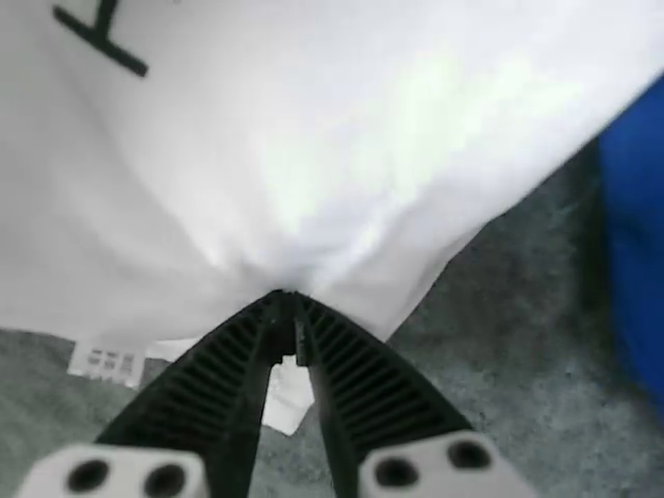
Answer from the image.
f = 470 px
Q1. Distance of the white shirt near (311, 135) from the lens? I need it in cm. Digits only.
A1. 9.0

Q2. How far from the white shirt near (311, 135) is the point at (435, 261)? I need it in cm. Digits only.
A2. 4.2

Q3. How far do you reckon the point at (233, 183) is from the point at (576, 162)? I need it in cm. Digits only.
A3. 6.9

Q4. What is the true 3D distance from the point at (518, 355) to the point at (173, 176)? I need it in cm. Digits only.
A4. 9.4

